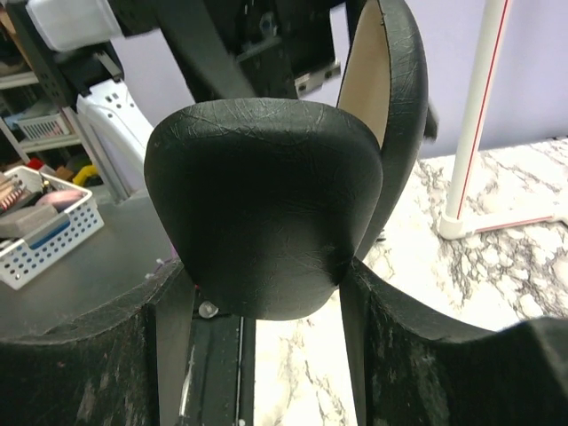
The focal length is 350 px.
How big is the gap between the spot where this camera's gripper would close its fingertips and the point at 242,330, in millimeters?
374

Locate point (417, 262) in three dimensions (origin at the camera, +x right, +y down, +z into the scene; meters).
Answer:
(0.202, 0.072, 0.535)

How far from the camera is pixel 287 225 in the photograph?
102mm

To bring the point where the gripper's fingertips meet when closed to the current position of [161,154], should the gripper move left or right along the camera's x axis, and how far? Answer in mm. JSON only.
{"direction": "left", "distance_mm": 27}

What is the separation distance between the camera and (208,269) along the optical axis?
0.119 m

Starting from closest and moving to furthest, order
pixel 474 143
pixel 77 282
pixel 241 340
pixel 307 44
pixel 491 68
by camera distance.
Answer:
1. pixel 307 44
2. pixel 491 68
3. pixel 474 143
4. pixel 241 340
5. pixel 77 282

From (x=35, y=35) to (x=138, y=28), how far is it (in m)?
0.201

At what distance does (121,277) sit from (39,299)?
141 millimetres

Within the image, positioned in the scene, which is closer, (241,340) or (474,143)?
(474,143)

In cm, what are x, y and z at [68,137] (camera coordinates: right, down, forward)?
(-129.2, -46.5, 204.1)

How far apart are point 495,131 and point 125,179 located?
840 mm

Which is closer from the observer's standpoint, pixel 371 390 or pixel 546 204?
pixel 371 390

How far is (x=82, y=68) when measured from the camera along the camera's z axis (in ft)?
1.451

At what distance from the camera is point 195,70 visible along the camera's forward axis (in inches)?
6.37

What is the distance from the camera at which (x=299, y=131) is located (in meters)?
0.084

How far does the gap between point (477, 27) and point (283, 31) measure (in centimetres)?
61.5

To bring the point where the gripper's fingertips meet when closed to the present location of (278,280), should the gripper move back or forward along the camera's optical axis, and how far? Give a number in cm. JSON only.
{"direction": "back", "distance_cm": 2.9}

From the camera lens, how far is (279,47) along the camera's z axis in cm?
19.8

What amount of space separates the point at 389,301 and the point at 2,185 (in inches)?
33.86

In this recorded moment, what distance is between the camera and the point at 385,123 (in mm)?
113

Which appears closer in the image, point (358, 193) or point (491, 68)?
point (358, 193)

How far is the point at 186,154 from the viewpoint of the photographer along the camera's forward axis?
0.088 metres

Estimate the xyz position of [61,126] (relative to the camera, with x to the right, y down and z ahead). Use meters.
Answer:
(-1.310, -0.518, 2.002)

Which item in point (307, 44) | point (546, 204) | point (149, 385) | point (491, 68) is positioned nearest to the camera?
point (149, 385)

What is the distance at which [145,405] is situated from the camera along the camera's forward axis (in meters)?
0.079

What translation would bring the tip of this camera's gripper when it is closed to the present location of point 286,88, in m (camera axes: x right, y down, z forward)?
(0.005, -0.097, 0.063)

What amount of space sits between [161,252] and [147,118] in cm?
28.2
